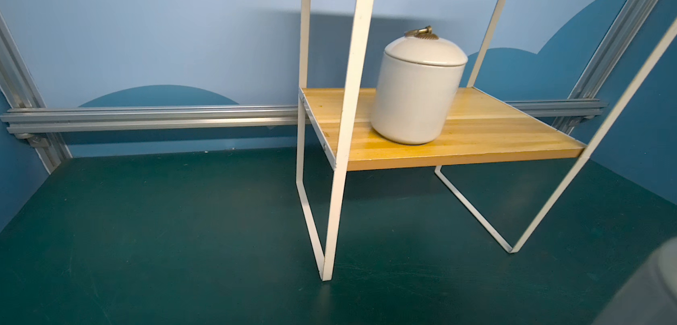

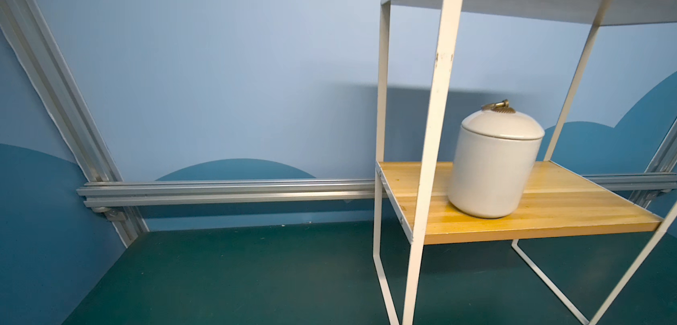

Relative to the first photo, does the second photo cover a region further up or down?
Up.
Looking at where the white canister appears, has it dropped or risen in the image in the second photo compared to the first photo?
Dropped.
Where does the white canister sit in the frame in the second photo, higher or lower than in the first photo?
Lower.
